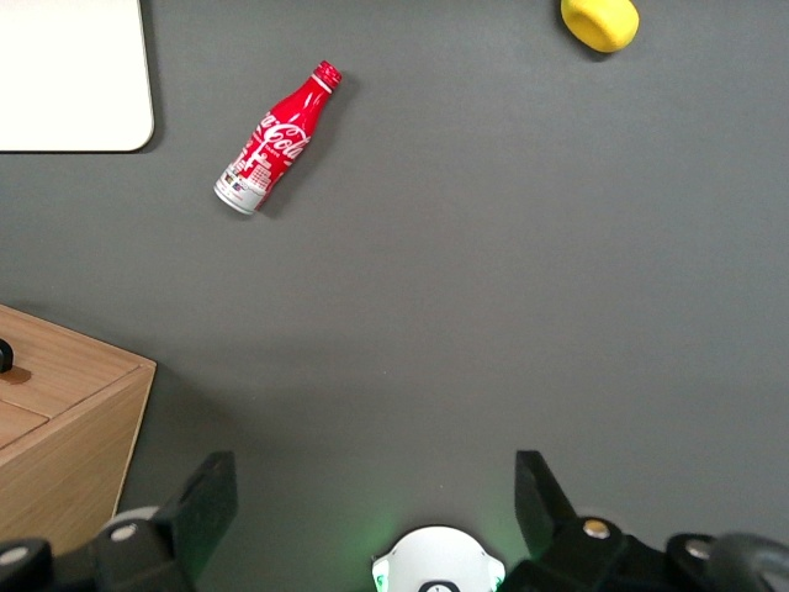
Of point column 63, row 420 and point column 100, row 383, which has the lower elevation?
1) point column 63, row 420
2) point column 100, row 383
2
